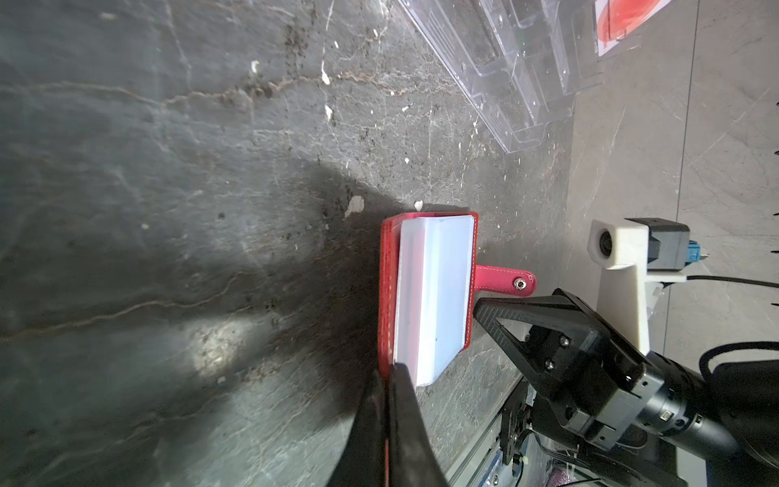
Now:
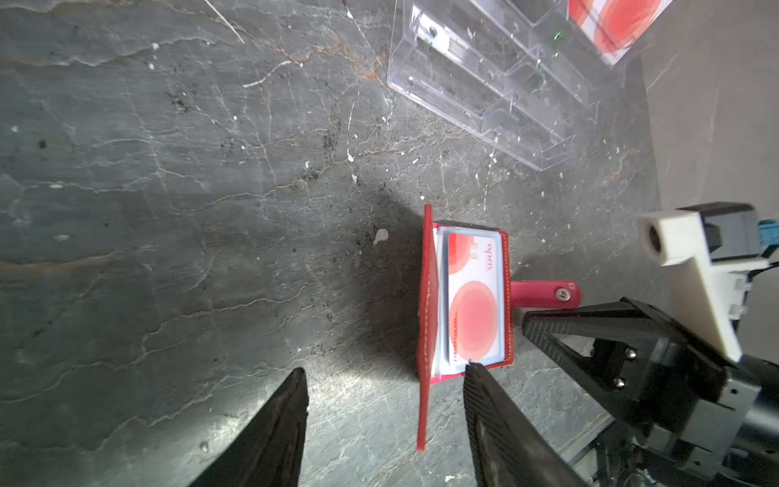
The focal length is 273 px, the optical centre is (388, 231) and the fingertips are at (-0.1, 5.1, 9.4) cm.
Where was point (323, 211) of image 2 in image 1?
[277, 156]
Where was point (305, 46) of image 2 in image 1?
out of view
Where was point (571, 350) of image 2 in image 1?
[510, 334]
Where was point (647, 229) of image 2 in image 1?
[599, 233]
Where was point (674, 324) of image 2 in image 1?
[599, 318]
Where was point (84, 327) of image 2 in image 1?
out of view
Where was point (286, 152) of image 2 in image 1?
[216, 30]
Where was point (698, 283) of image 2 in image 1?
[632, 288]
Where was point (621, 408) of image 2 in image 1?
[547, 387]
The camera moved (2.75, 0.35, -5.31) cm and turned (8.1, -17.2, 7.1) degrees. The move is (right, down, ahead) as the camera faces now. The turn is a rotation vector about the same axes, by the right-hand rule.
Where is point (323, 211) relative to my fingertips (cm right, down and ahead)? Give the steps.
Same point in image 1: (277, 156)
Lens distortion: small
Corrected for the turn = (277, 156) rotated by (-8.1, 17.2, -7.1) degrees = (361, 208)
Shift in x = 361 - 323 = 38 px
Pixels from centre = 361 - 388 = -27 px
Depth = (focal length * move right - pixels from centre * move ahead) / shift = (273 * 2.75 - (-27) * (-5.31)) / 38 = (750.75 - 143.37) / 38 = 607.38 / 38 = 16.0 cm
Right of the camera = (x - centre x) * depth / focal length = (323 - 388) * 16.0 / 273 = -3.8 cm
Down from the camera = (y - centre y) * depth / focal length = (211 - 231) * 16.0 / 273 = -1.2 cm
From the fingertips = (right, down, depth) - fingertips = (-3.8, -1.2, 16.0) - (-0.1, 5.1, 9.4) = (-3.7, -6.3, 6.6) cm
Between the fingers? no
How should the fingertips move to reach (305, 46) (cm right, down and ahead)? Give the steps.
Same point in image 1: out of view, so can't triangulate
Depth by eye: about 16.5 cm
Right of the camera: about -5.1 cm
Down from the camera: about -10.4 cm
From the fingertips = (right, down, depth) - fingertips = (-5.1, -10.4, 16.5) - (-0.1, 5.1, 9.4) = (-5.0, -15.5, 7.1) cm
Between the fingers? no
